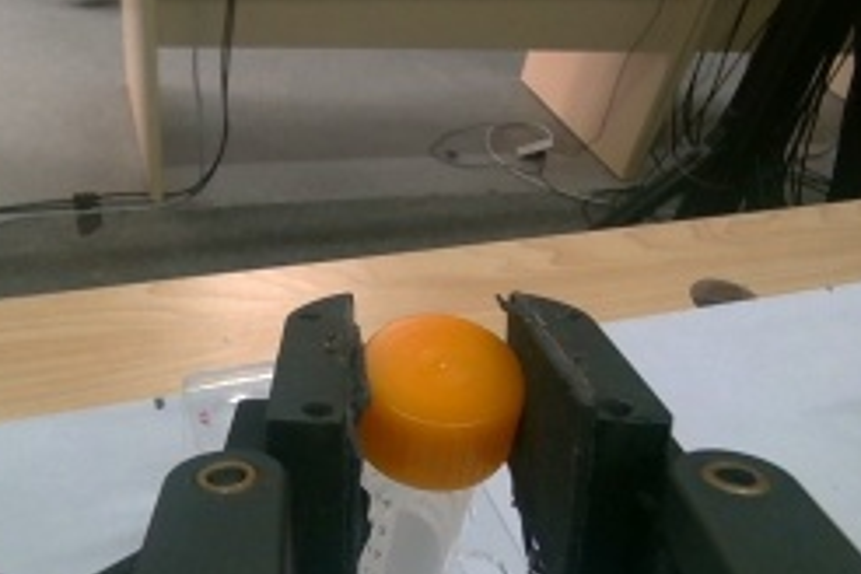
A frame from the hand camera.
What's the camera's distance to the orange cap located at (439, 425)?

93mm.

Does the orange cap located at (439, 425) surpass 7.9mm in width?

Yes.

